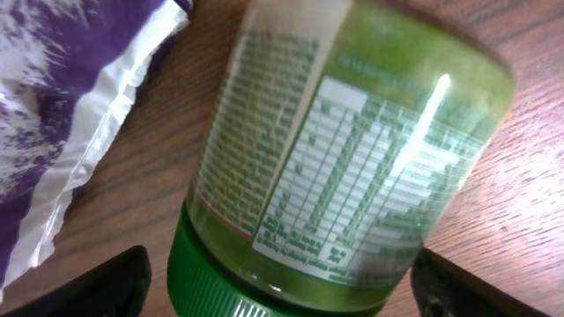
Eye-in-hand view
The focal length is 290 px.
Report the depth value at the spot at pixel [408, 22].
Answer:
5.0cm.
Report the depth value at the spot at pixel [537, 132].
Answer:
11.1cm.
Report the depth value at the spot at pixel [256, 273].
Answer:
6.0cm.
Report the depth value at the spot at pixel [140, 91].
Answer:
11.7cm.
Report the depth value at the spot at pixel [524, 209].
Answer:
11.9cm.
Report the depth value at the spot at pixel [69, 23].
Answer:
6.4cm.
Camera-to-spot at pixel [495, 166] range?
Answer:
11.5cm.
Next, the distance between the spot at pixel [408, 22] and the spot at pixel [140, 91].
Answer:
10.4cm.
